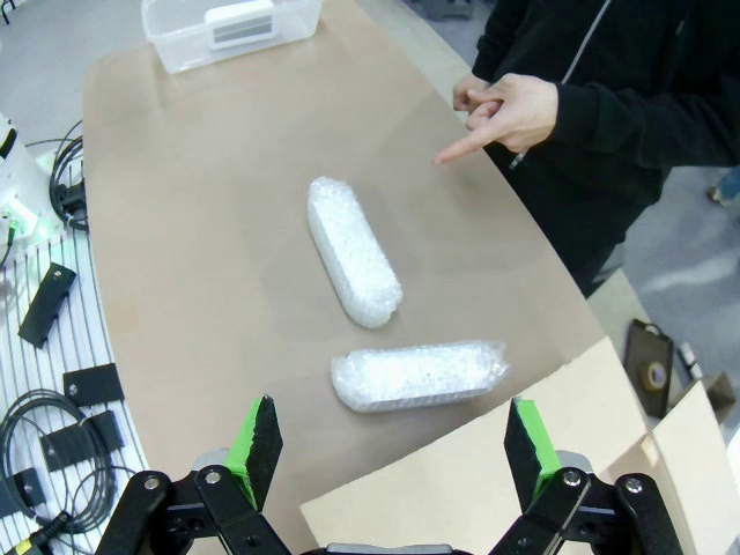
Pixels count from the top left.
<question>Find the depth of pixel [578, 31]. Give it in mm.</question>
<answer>It's 453mm away.</answer>
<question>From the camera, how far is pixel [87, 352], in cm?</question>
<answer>56.7cm, roughly.</answer>
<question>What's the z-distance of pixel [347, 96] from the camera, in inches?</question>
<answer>Around 25.1in.</answer>
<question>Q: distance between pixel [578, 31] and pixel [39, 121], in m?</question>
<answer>Looks like 2.409m.</answer>
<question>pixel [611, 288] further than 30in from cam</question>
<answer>Yep.</answer>
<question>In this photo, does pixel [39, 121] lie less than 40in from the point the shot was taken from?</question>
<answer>Nope.</answer>
